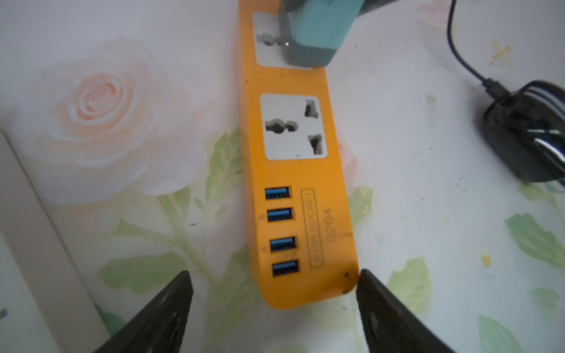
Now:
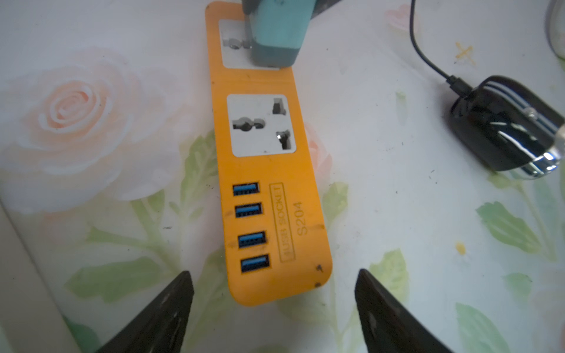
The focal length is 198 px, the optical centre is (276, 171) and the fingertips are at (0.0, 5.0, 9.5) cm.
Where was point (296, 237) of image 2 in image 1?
[326, 244]
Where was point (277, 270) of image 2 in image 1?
[307, 276]
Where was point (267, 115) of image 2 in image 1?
[299, 117]
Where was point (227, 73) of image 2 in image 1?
[260, 71]
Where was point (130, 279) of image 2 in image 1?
[157, 272]
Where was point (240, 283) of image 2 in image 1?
[271, 286]
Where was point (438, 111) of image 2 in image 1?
[469, 115]
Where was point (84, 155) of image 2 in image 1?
[112, 148]
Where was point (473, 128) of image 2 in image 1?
[507, 135]
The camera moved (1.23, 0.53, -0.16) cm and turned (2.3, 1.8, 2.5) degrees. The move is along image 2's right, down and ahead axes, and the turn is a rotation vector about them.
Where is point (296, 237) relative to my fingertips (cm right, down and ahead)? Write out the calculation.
In image 1: (326, 244)
Lens distortion: small
With the camera's turn undone = (326, 244) rotated by (-2.3, -1.8, -2.5) degrees = (323, 250)
Shift in x = 323 − 296 = 27 px
Pixels from centre = 323 − 276 = 47 px
Depth = (focal length × move right − pixels from centre × move ahead) ÷ shift = (198 × 1.23 − 47 × (-0.16)) ÷ 27 = (243.54 − (-7.52)) ÷ 27 = 251.06 ÷ 27 = 9.3 cm
Right of the camera ≈ 1.0 cm
Down from the camera ≈ 2.9 cm
From the fingertips = (right, down, depth) − fingertips = (1.0, 2.9, 9.3) − (0.0, 5.0, 9.5) = (1.0, -2.1, -0.2) cm
Is that point where the fingertips would close? no
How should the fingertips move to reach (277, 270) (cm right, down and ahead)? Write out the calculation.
In image 1: (307, 276)
Lens distortion: small
With the camera's turn undone = (307, 276) rotated by (-2.3, -1.8, -2.5) degrees = (306, 285)
Shift in x = 306 − 277 = 29 px
Pixels from centre = 306 − 276 = 30 px
Depth = (focal length × move right − pixels from centre × move ahead) ÷ shift = (198 × 1.23 − 30 × (-0.16)) ÷ 29 = (243.54 − (-4.8)) ÷ 29 = 248.34 ÷ 29 = 8.6 cm
Right of the camera ≈ 0.1 cm
Down from the camera ≈ 4.1 cm
From the fingertips = (right, down, depth) − fingertips = (0.1, 4.1, 8.6) − (0.0, 5.0, 9.5) = (0.1, -0.9, -0.9) cm
Is that point where the fingertips would close? maybe
